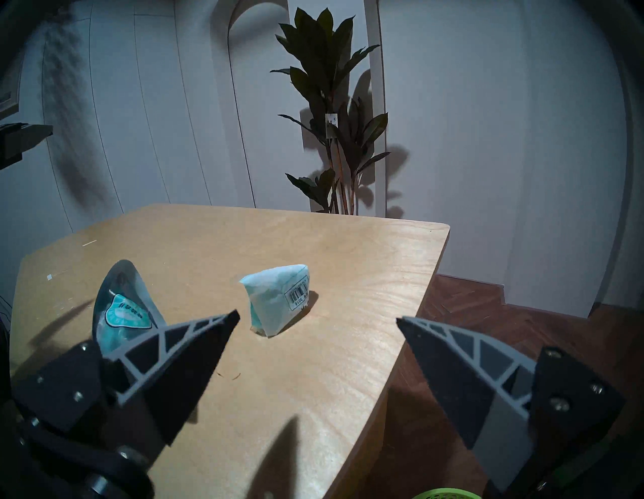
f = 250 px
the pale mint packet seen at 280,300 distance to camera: 22.0 centimetres
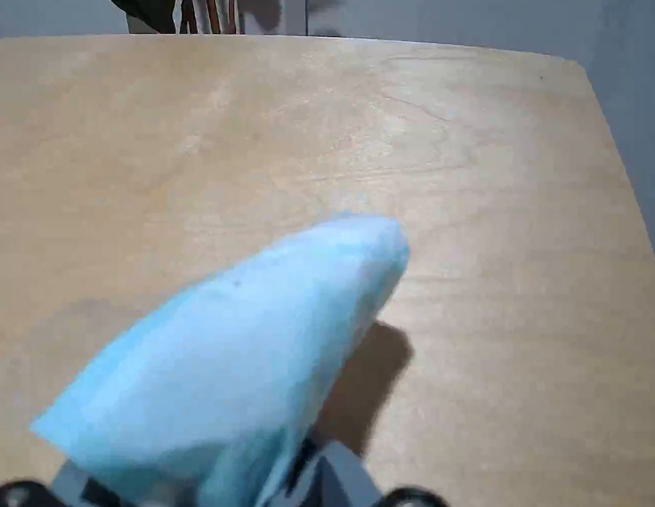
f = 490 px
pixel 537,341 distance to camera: 14.5 centimetres
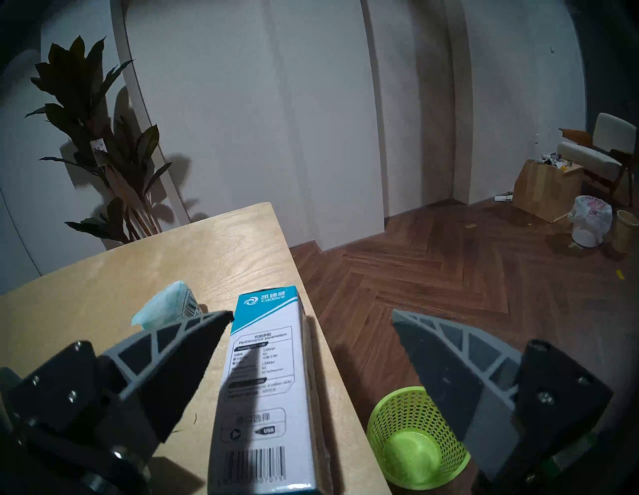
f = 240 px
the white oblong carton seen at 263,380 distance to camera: 11.6 centimetres
